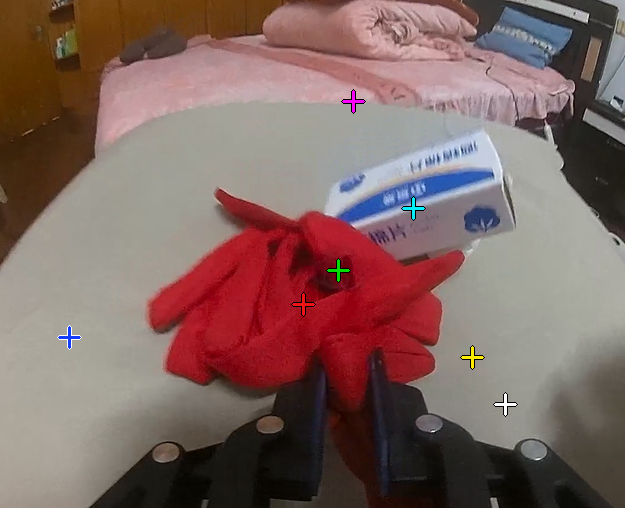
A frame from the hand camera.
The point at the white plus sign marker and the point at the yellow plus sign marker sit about 3.0 cm from each other.
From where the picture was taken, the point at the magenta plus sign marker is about 69.4 cm away.
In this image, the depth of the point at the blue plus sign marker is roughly 16.0 cm.
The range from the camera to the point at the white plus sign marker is 13.1 cm.
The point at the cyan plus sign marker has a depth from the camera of 15.4 cm.
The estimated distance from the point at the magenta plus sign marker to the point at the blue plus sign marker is 69.4 cm.
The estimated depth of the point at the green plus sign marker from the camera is 13.8 cm.
